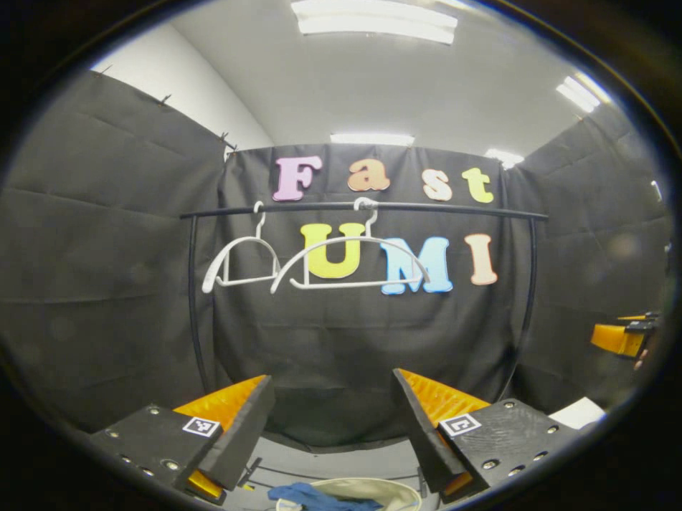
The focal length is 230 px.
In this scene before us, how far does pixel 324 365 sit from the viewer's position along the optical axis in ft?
3.44

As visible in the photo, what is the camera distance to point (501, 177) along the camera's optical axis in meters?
1.17

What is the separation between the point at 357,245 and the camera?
119.1cm

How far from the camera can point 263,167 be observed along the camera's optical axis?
132.4 cm

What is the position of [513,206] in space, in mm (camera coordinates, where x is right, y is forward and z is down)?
(1064, 1079, -343)

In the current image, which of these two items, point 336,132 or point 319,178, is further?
point 336,132

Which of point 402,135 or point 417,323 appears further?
point 402,135

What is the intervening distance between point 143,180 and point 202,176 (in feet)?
1.54

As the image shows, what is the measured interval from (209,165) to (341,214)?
956mm

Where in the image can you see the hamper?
(373, 490)

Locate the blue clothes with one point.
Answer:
[320, 497]

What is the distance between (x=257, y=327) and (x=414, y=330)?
0.81 meters

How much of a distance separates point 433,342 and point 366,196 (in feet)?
3.18

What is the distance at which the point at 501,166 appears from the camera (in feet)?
3.80

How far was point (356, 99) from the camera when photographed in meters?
2.15

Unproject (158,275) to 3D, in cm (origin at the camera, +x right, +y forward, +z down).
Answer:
(-86.7, 83.5, 10.5)

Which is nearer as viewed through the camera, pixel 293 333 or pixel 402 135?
pixel 293 333

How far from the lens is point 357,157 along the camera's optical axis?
1287 millimetres

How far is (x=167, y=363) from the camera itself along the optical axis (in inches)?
30.22
